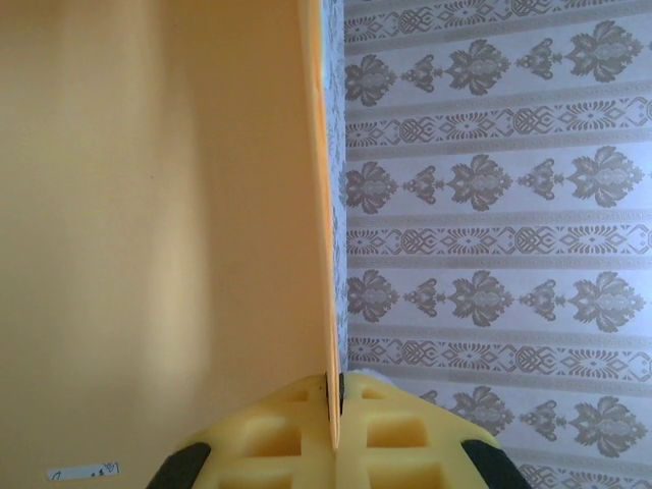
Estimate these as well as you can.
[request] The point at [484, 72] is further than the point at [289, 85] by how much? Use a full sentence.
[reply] The point at [484, 72] is farther from the camera than the point at [289, 85] by 39.3 cm.
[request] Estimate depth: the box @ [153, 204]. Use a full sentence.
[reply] In camera coordinates, the box @ [153, 204] has a depth of 9.2 cm.
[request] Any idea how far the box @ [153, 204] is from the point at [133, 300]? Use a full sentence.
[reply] The Euclidean distance from the box @ [153, 204] to the point at [133, 300] measures 2.3 cm.
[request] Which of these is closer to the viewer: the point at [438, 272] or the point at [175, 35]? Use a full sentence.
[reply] In the comparison between the point at [438, 272] and the point at [175, 35], the closer to the camera is the point at [175, 35].
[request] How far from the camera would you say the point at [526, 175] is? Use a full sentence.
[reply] The estimated depth of the point at [526, 175] from the camera is 46.9 cm.
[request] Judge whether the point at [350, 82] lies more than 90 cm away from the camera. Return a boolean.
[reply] False
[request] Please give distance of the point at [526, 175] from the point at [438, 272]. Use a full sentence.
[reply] The direct distance between the point at [526, 175] and the point at [438, 272] works out to 15.4 cm.
